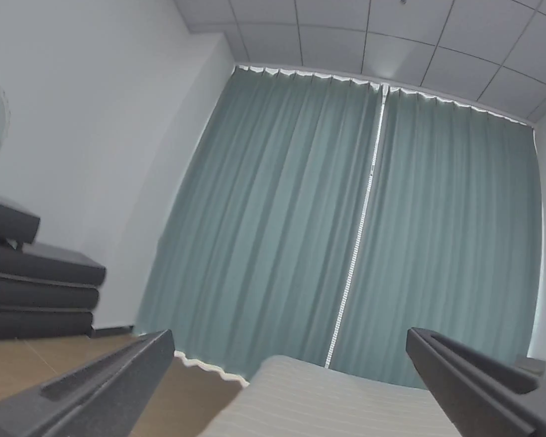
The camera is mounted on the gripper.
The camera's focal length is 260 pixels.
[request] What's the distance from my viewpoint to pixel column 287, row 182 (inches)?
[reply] 85.6
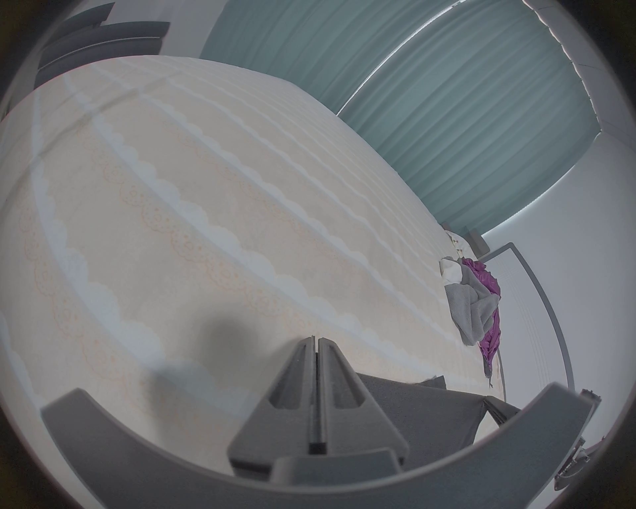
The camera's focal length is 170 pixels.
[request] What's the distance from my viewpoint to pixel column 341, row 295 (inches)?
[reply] 5.6
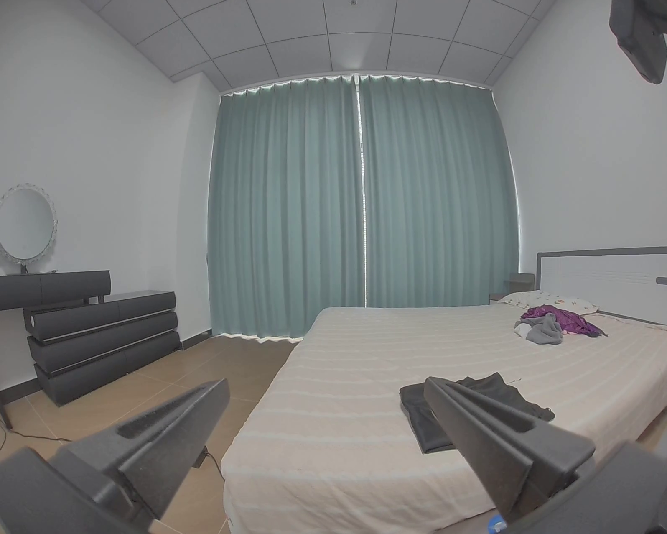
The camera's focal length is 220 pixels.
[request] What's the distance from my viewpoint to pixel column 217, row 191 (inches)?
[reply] 83.1
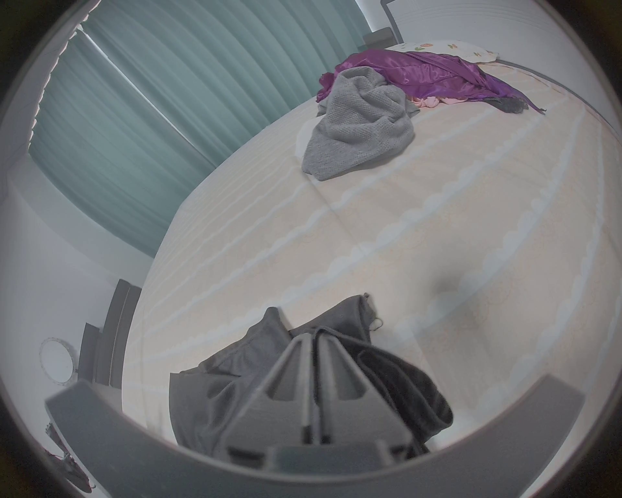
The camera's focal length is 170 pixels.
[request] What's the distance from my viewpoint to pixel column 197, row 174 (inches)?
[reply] 50.2
